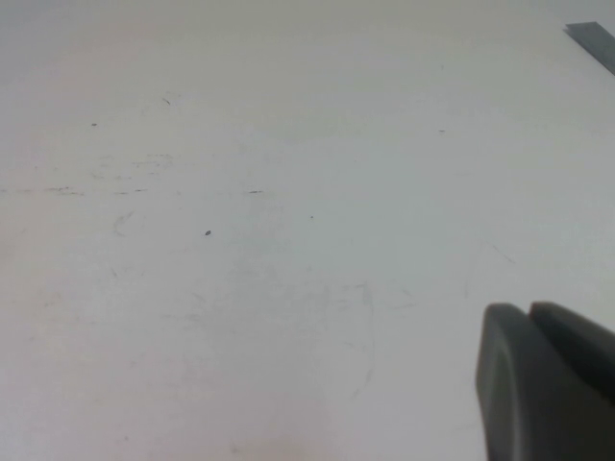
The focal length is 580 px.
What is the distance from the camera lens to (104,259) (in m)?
0.353

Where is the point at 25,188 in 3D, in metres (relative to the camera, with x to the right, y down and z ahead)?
(-0.196, -0.038, 0.411)

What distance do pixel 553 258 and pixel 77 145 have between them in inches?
13.62

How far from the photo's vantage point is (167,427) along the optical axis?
0.267 metres

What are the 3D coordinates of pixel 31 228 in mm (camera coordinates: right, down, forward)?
(-177, -10, 379)

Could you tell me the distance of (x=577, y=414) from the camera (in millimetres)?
65

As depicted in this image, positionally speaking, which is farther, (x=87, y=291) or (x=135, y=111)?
(x=135, y=111)

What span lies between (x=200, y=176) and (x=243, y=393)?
18.5 cm

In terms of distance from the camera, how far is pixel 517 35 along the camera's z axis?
586 mm

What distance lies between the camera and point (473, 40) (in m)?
0.578

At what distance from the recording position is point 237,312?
32.0 cm

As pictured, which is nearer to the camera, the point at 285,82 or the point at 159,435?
the point at 159,435

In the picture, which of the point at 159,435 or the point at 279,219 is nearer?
the point at 159,435

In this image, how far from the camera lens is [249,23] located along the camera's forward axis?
62.4 cm

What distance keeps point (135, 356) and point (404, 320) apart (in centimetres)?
14.1

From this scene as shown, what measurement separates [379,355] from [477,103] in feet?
0.913

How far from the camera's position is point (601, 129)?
452 mm

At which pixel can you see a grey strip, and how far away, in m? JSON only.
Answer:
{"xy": [591, 39], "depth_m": 0.580}
